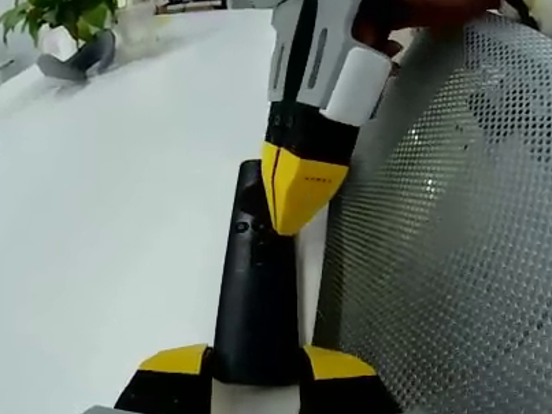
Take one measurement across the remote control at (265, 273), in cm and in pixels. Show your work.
True span ≈ 3.7 cm
Endpoints: (224, 271), (296, 275)
Apparent span = √((296 - 224)² + (275 - 271)²) = 72 px
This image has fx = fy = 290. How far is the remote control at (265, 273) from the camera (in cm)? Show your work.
Depth = focal length × true span / apparent span = 290 × 3.7 / 72 = 14.9 cm
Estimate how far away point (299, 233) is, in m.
0.176
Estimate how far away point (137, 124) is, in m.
0.296
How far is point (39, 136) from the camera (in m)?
0.299
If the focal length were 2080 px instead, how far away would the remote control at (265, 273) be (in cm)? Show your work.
Depth = focal length × true span / apparent span = 2080 × 3.7 / 72 = 106.9 cm
